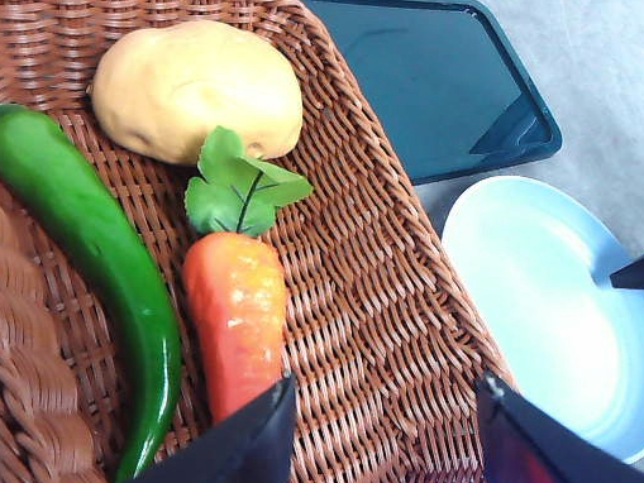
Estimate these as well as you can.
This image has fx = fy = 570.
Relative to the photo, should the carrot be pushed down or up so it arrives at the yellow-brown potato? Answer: Up
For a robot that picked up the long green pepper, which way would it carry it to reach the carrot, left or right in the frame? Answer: Right
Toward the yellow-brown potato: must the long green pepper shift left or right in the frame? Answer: Right
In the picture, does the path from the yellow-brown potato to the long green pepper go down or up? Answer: Down
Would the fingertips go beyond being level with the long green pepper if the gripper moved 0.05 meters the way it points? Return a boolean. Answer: False
